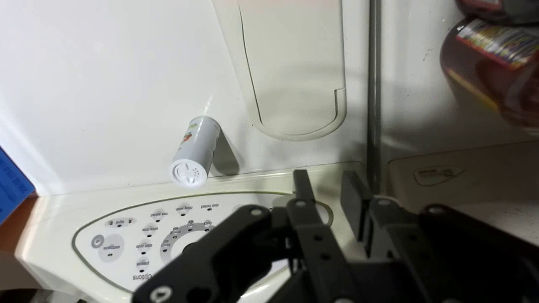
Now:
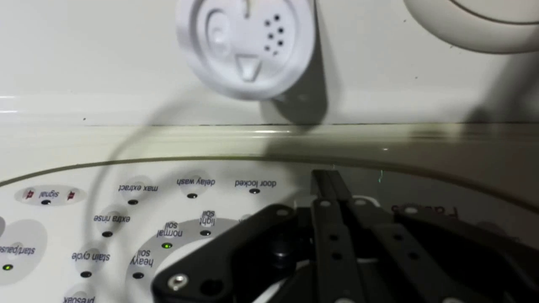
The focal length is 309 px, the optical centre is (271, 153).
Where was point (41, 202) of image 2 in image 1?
[117, 225]
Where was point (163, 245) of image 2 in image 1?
[173, 237]
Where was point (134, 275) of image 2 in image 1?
[163, 250]
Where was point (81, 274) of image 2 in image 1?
[142, 253]
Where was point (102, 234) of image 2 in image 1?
[147, 236]
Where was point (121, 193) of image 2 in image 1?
[152, 217]
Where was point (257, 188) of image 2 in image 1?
[210, 208]
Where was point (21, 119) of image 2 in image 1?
[96, 187]
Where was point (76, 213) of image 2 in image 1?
[134, 229]
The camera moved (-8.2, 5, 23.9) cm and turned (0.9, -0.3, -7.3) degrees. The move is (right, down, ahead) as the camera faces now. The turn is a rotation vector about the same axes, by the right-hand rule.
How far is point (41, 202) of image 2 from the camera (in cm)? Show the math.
Match in image 1: (117, 225)
Lens distortion: small
With the camera's turn undone = (117, 225) rotated by (-0.9, 0.3, 7.3) degrees = (110, 210)
Disparity in x = 110 - 41 = 69 px
Pixels from centre = 110 - 271 = -161 px
Depth = (focal length * move right - pixels from centre * move ahead) / disparity = (309 * (-8.2) - (-161) * 23.9) / 69 = (-2533.8 - (-3847.9)) / 69 = 1314.1 / 69 = 19.0 cm
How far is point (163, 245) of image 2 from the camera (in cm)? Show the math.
Match in image 1: (173, 237)
Lens distortion: small
With the camera's turn undone = (173, 237) rotated by (-0.9, 0.3, 7.3) degrees = (164, 229)
Disparity in y = 229 - 245 = -16 px
Pixels from centre = 229 - 153 = 76 px
Depth = (focal length * move down - pixels from centre * move ahead) / disparity = (309 * 5 - 76 * 23.9) / (-16) = (1545 - 1816.4) / (-16) = -271.4 / (-16) = 17.0 cm
